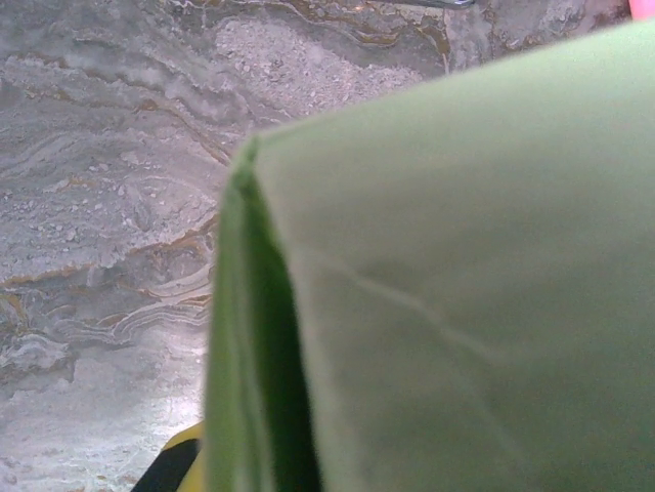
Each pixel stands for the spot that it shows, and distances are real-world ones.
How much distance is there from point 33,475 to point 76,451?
25 millimetres

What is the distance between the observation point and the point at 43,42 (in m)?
0.230

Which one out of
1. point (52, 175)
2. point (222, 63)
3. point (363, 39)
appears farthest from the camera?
point (363, 39)

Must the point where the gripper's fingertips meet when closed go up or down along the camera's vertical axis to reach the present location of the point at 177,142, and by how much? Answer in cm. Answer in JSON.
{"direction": "up", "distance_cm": 10.0}

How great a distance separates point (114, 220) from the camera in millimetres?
242

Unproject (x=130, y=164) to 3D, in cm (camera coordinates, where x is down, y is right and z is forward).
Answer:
(-5.0, -12.3, 24.3)

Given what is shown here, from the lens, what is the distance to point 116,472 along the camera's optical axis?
0.245m

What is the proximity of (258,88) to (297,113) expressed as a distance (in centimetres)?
2.9

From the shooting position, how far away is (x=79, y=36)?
0.769 ft

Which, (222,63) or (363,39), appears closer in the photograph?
(222,63)

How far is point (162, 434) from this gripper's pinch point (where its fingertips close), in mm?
210

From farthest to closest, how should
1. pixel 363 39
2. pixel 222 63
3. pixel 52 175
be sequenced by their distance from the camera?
pixel 363 39
pixel 222 63
pixel 52 175

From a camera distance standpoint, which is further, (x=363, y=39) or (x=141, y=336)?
(x=363, y=39)

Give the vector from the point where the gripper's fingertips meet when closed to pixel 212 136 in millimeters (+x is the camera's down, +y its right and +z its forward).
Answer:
(-105, -78, 162)

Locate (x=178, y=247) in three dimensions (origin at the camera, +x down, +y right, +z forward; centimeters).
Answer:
(0.1, -9.7, 25.1)

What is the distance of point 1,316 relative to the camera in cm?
22.8

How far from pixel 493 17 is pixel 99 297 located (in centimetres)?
34.1

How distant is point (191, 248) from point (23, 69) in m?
0.138

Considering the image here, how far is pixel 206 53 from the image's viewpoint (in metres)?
0.253

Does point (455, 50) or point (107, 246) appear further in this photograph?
point (455, 50)

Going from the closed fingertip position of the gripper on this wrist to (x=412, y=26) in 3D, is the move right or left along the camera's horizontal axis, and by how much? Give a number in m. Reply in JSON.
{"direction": "right", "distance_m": 0.057}

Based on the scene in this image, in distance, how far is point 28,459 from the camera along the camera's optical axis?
0.765 ft

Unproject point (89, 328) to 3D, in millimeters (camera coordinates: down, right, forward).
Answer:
(49, -146, 240)

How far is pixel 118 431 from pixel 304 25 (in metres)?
0.286

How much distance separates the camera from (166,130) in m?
0.248

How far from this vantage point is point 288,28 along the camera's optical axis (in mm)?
265

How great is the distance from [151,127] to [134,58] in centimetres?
4.2
